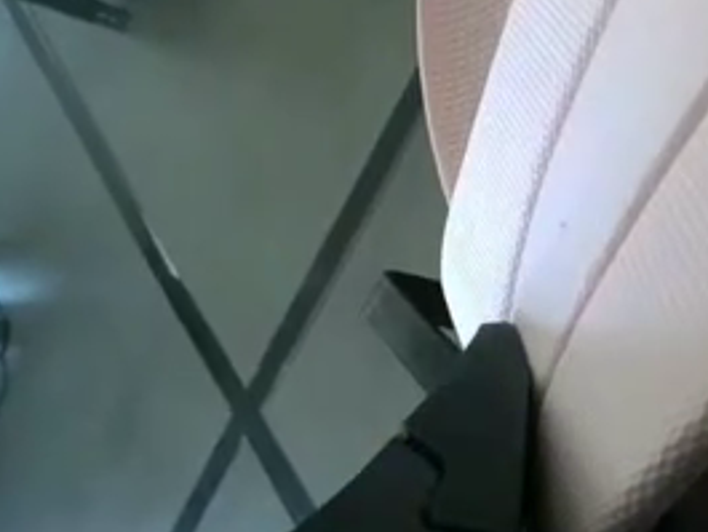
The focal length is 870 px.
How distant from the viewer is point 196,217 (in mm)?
2259

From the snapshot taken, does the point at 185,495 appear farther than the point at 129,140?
No

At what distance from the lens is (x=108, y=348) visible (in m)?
2.482

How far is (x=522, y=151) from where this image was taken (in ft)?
0.376

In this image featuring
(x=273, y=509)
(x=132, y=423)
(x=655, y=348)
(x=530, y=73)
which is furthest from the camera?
(x=132, y=423)

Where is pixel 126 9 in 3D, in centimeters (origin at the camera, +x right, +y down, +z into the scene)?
(-70.7, -81.0, 277.1)

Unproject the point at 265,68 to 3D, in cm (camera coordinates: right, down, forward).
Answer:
(-21.3, -49.0, 214.8)

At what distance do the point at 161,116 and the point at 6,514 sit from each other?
1.298 meters

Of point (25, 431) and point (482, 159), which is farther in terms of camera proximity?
point (25, 431)

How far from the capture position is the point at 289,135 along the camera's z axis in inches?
79.55

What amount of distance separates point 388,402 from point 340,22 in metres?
0.871

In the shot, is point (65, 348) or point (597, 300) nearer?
point (597, 300)

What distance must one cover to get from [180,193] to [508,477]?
7.630 feet

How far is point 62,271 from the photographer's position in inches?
109.33

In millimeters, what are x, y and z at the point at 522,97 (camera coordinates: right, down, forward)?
(23, -23, 117)

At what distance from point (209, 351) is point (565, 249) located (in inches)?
80.62

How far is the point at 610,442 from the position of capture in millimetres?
74

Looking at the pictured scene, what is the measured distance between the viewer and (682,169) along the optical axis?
0.279 feet

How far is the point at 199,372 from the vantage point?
6.956ft

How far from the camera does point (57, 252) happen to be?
281.6 centimetres

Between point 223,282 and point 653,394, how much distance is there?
2077mm

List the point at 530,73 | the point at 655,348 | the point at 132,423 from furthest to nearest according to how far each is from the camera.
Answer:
the point at 132,423, the point at 530,73, the point at 655,348

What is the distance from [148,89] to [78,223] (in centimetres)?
47.9
